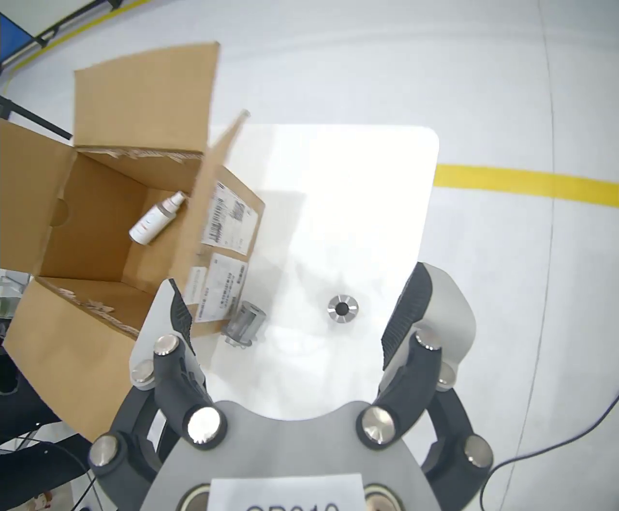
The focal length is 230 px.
Estimate depth: pixel column 333, row 154. -> about 40.2 centimeters
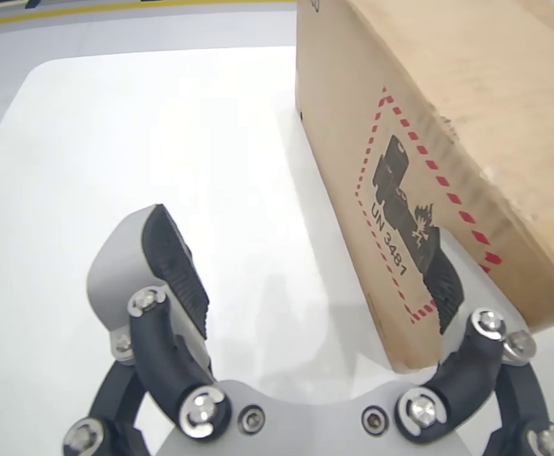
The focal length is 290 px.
Estimate depth: the box at column 465, row 77. -> about 10.3 centimeters
